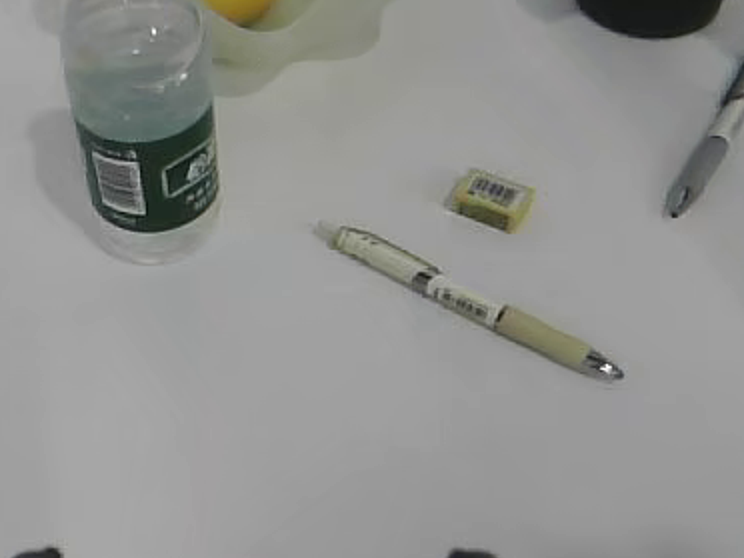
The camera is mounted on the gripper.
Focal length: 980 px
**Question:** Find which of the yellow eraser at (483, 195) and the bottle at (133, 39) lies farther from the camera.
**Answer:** The more distant is the yellow eraser.

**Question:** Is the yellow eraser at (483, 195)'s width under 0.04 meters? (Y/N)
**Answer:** Y

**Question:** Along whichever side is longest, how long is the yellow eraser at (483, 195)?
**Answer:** Around 3.5 centimeters, longest side.

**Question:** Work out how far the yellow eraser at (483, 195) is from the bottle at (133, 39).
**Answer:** approx 18.3 centimeters

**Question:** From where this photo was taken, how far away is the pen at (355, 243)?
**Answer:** The camera is 45.2 centimeters from the pen at (355, 243).

